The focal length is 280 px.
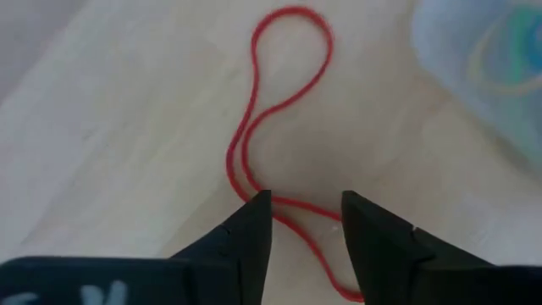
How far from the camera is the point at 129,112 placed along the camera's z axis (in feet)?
0.379

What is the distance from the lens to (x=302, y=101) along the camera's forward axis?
11.3cm

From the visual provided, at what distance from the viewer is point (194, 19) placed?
0.114m

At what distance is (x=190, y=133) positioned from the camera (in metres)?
0.115

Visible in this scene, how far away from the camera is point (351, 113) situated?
11.2 centimetres

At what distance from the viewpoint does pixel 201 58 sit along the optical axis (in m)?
0.114

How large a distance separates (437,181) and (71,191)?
0.507 ft

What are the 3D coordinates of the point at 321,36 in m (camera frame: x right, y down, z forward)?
(0.020, -0.049, 0.112)

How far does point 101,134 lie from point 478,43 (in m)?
0.161

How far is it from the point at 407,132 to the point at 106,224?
0.133 meters

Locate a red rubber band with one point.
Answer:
(275,110)

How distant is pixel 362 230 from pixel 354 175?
1.31 inches

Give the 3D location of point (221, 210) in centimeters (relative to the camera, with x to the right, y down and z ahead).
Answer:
(-2.2, 2.3, 11.5)

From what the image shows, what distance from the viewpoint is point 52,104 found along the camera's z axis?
117 millimetres

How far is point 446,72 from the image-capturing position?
0.110 m
